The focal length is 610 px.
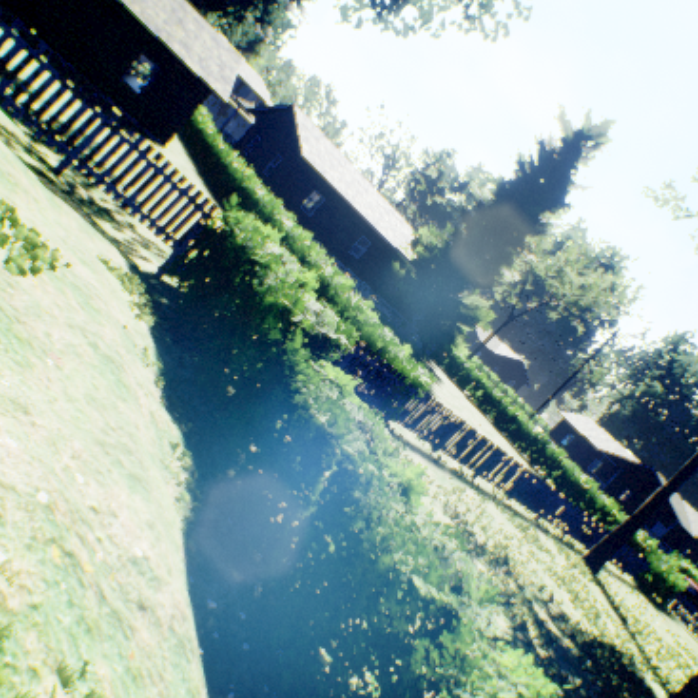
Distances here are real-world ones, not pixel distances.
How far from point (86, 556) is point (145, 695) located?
84 cm

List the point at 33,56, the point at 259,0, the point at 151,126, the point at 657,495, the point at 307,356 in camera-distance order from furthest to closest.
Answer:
the point at 259,0
the point at 151,126
the point at 657,495
the point at 33,56
the point at 307,356

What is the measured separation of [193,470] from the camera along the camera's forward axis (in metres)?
6.50

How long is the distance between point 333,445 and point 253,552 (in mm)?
1569

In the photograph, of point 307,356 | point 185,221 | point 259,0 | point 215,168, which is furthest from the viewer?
point 259,0

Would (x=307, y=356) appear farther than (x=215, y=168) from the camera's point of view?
No

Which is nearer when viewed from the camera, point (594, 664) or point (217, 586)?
point (217, 586)

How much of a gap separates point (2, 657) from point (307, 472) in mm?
4077

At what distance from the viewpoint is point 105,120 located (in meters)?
10.7

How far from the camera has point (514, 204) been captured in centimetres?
4091

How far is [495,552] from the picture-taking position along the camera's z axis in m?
14.2

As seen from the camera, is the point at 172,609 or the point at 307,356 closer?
the point at 172,609

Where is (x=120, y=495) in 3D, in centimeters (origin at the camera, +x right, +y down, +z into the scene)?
(-147, 96, 405)

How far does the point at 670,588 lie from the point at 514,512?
17347 mm

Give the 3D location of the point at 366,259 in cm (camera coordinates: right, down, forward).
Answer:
(137, -641, 4430)

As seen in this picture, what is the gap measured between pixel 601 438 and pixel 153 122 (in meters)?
62.5

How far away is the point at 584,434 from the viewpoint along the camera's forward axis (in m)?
70.4

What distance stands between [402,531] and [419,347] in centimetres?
4594

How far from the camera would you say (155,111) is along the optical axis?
94.1ft

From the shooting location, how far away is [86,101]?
10503 mm

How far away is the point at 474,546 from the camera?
13.5 m

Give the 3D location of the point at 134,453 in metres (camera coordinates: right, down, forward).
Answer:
(-1.61, 0.80, 4.71)

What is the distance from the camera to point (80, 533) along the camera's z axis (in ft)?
10.9
